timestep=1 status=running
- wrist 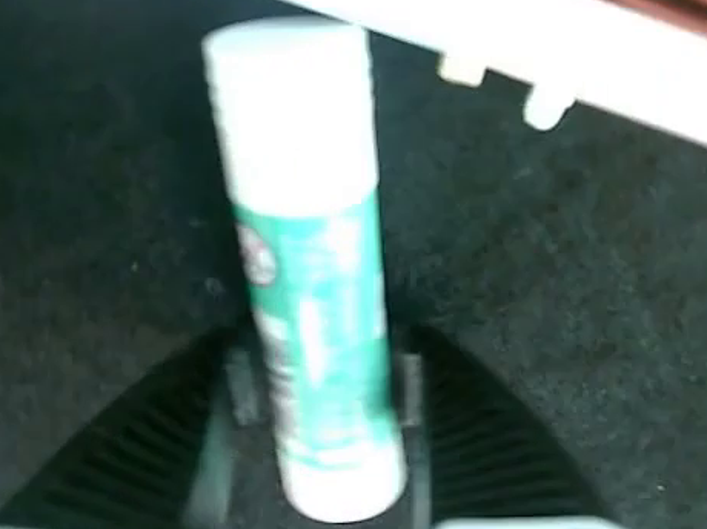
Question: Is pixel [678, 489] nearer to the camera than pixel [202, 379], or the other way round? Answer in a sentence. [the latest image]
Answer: That's pixel [202, 379].

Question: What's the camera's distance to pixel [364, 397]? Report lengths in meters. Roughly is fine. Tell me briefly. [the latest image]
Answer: Maybe 0.13 m.

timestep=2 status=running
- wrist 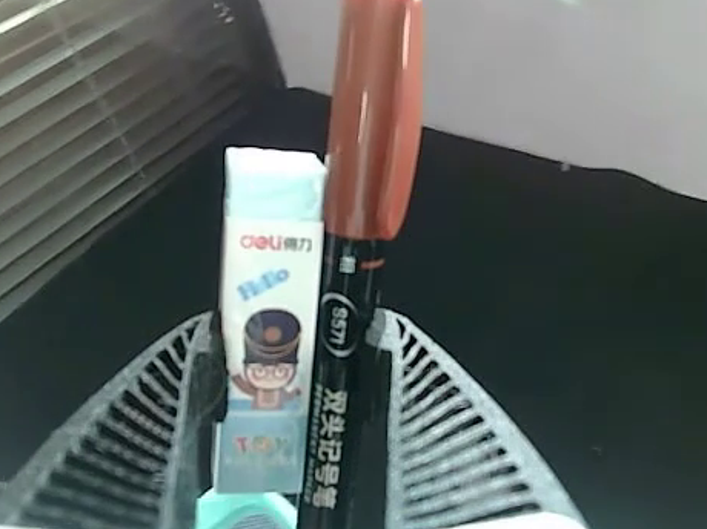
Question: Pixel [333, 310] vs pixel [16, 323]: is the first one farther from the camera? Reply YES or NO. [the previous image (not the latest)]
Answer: NO

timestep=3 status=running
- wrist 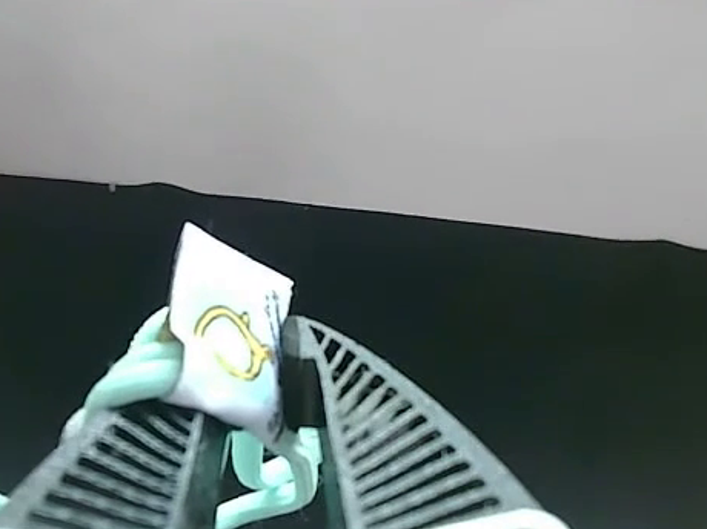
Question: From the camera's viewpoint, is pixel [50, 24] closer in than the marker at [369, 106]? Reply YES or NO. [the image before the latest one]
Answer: NO

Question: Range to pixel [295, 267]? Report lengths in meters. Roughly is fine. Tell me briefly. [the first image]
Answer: Estimated at 0.12 m.

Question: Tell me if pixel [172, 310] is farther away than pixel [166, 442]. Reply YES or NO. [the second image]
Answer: YES

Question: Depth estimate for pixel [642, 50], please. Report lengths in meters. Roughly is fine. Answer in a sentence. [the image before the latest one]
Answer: Pixel [642, 50] sits about 0.51 m away.

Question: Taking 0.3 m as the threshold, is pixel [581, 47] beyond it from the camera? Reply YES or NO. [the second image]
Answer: YES

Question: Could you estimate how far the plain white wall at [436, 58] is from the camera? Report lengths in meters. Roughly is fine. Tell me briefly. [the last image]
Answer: Depth: 0.43 m.

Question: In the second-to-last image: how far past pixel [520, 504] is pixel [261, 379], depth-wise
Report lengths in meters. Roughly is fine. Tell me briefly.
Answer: by 0.04 m

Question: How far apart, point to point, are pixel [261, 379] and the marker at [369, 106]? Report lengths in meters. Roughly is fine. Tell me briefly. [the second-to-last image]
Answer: Looks like 0.05 m.

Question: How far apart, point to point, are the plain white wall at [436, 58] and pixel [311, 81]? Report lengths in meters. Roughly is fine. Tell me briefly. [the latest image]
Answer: Close to 0.08 m.

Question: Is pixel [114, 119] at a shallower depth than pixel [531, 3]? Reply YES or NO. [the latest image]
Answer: NO

